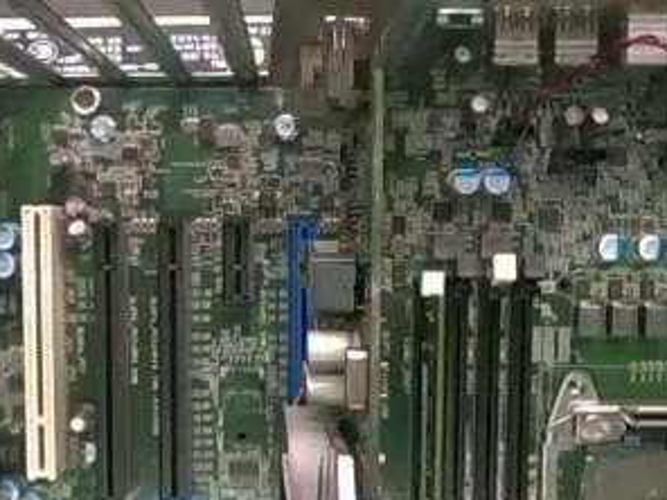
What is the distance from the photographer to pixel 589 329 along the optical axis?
282 millimetres

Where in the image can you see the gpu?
(321, 492)

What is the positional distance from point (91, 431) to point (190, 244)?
6.9cm

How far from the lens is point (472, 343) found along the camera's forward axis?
0.936ft

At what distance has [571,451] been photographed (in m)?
0.287

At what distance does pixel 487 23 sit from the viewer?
27.3 cm

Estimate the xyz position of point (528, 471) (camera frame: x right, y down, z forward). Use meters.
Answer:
(0.063, 0.072, 0.287)

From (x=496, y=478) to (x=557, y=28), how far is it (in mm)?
141

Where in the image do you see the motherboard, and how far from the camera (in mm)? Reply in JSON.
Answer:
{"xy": [215, 424], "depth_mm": 284}

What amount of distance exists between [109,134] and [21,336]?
0.071 meters

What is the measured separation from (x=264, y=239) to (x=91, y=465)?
0.093 meters

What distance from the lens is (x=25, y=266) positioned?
10.53 inches

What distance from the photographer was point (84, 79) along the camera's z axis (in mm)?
277

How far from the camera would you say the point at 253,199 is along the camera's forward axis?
284mm

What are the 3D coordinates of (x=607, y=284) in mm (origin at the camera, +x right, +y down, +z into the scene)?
(87, 11, 288)

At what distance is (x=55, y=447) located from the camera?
26.7 cm
